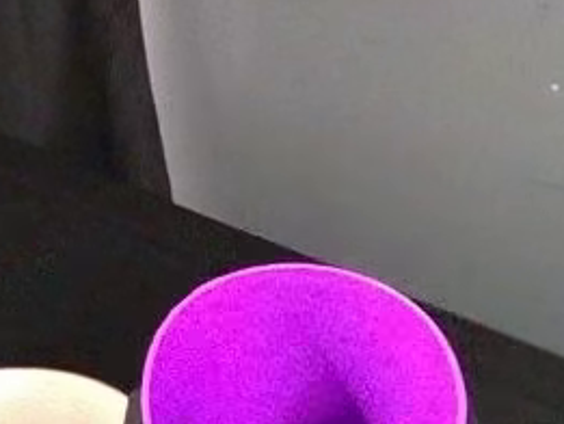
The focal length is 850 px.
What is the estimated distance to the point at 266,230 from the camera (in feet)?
3.29

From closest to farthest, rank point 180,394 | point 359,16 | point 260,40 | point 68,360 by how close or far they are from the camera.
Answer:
point 180,394 < point 68,360 < point 359,16 < point 260,40

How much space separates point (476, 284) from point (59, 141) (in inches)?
18.80

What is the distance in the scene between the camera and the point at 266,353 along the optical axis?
0.17 m

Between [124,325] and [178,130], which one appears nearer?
[124,325]

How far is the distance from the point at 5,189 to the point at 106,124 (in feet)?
0.93

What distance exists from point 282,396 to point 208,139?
0.85m

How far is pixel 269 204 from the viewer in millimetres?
985

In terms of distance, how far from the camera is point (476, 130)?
77.9 cm

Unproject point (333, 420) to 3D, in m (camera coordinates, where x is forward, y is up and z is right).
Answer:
(0.174, -0.040, 0.010)

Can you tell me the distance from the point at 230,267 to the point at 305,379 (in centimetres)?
37.7

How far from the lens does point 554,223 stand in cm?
76.9

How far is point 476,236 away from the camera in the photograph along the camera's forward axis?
32.45 inches

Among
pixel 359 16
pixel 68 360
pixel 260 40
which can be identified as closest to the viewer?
pixel 68 360

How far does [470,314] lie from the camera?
86.6 centimetres

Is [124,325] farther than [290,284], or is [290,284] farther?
[124,325]

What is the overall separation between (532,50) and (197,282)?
0.37 metres

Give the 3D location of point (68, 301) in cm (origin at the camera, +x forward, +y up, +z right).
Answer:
(52.2, -5.4, -13.0)

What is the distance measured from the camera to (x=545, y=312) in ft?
2.66

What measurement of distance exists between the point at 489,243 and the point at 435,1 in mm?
233

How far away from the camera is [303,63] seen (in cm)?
87.2

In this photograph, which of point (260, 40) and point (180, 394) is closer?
point (180, 394)

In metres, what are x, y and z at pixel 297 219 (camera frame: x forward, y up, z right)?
(0.966, -0.007, 0.016)
